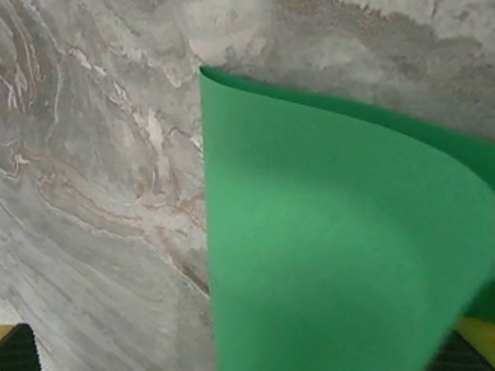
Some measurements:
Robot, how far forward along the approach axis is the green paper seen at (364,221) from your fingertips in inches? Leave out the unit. 0.4
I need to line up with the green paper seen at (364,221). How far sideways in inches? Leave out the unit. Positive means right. +0.9
